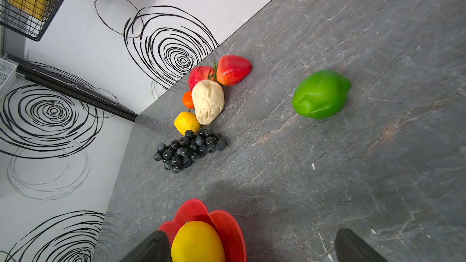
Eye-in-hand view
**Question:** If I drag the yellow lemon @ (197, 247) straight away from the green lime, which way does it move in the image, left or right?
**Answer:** left

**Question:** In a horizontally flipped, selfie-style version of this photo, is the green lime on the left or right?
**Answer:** left

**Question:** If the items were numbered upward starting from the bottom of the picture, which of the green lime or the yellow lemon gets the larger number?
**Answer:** the green lime

